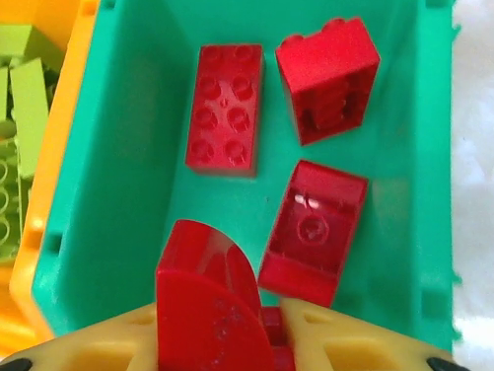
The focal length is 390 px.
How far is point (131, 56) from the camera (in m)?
0.152
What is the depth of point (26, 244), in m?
0.128
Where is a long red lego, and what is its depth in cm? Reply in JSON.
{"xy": [323, 197], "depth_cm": 16.3}
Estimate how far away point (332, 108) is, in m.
0.159
